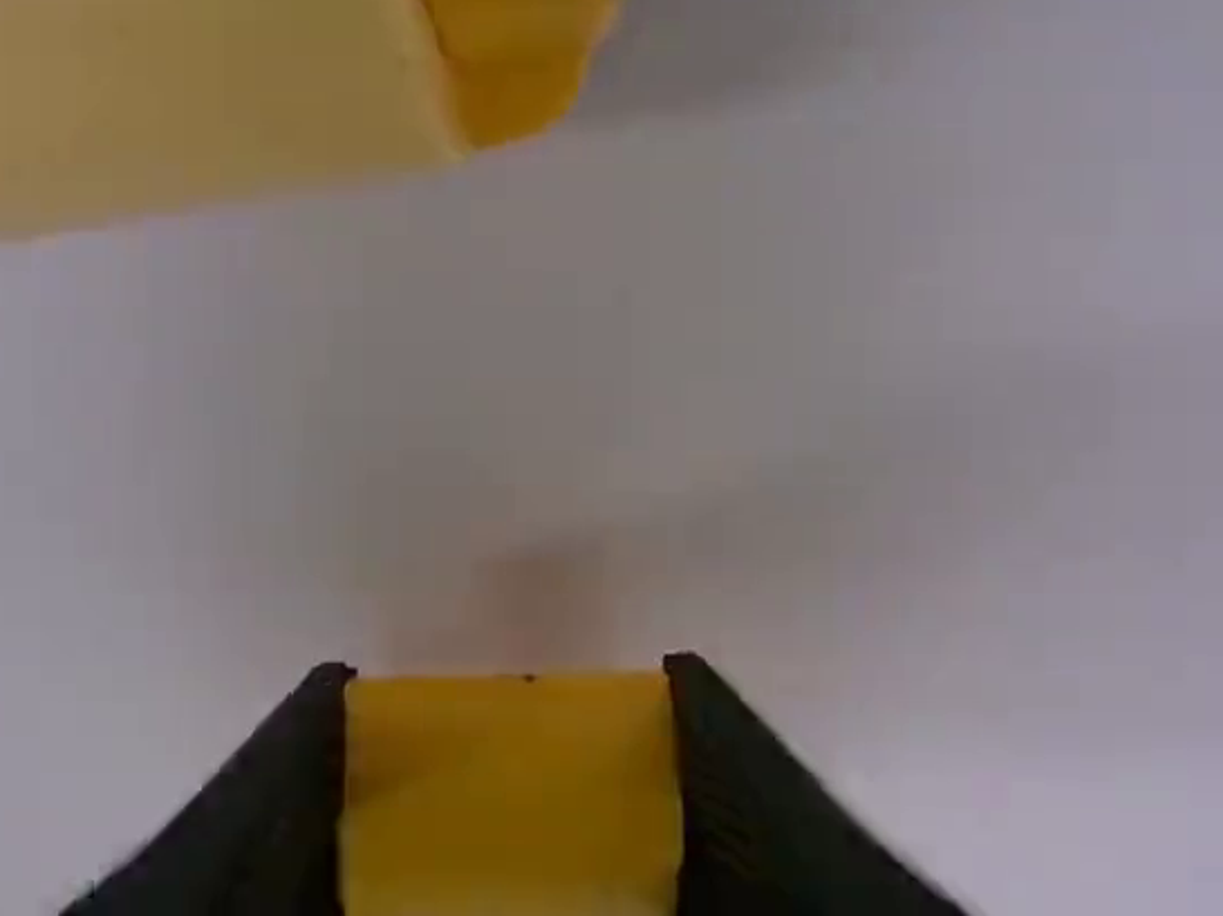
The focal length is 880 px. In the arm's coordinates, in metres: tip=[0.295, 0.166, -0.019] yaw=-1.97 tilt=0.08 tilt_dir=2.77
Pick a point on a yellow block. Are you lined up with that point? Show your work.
Yellow block: pixel (511, 827)
Spot straight below the gripper: (515, 710)
Error right in the image ≈ 0.000 m
Error up in the image ≈ 0.005 m (measured parallel to the ground, though from here the point appears below the landing spot)
Image right, in the arm's axes = (cos(yaw), sin(yaw)) = (cos(-1.97), sin(-1.97)) = (-0.389, -0.921)
Image up, in the arm's axes = (-sin(yaw), cos(yaw)) = (0.921, -0.389)
Move = error right × image right + error up × image up = 0.000 × (-0.389, -0.921) + 0.005 × (0.921, -0.389) = (0.005, -0.002) m
New position = tip + move = (0.295, 0.166) + (0.005, -0.002) = (0.300, 0.164) m
Distance to move = √(0.005² + (-0.002)²) = 0.005 m
Lined up (within 0.02 m)? 0.005 < 0.02, so yes
